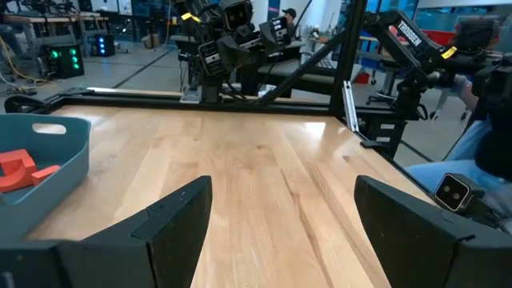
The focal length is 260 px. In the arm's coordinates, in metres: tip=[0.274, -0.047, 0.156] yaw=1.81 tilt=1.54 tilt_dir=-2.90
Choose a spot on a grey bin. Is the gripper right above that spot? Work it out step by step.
Grey bin: pixel (54, 149)
Spot straight below the gripper: below the picture
Offset right in the picture ≈ -0.310 m
Offset up in the picture ≈ 0.260 m
Picture right, in the arm's axes = (cos(yaw), sin(yaw)) = (cos(1.81), sin(1.81)) = (-0.237, 0.972)
Picture up, in the arm's axes = (-sin(yaw), cos(yaw)) = (-0.972, -0.237)
Move = offset right * picture right + offset up * picture up = -0.310 * (-0.237, 0.972) + 0.260 * (-0.972, -0.237) = (-0.179, -0.363) m
Target = tip + move = (0.274, -0.047) + (-0.179, -0.363) = (0.095, -0.410) m
Length of the move = sqrt((-0.179)^2 + (-0.363)^2) = 0.405 m
Lined up (within 0.02 m)? 0.405 >= 0.02, so no
